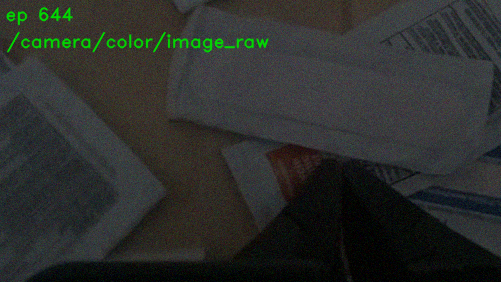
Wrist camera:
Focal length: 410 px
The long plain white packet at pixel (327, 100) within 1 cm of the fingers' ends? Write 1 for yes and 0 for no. 0
